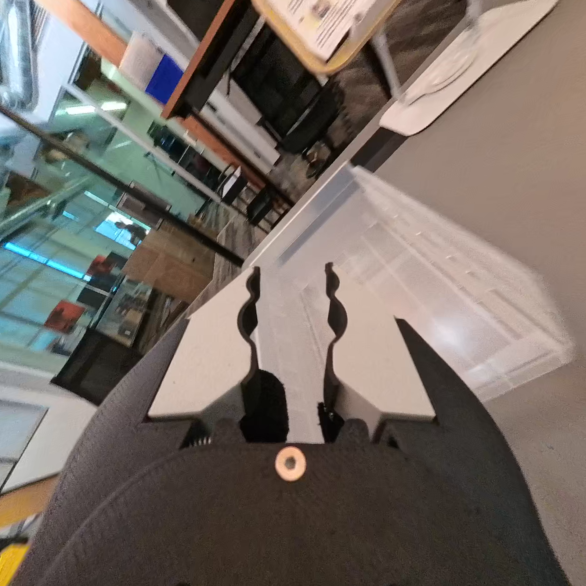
What's the depth of the point at (417, 21) in this frame?
253 centimeters
I'd like the distance from the camera to the point at (394, 68).
240 centimeters
Judge whether the point at (343, 76) lies more than 700 centimeters away from the camera.
No
Depth of the point at (481, 287) from the viewer?
23 centimeters
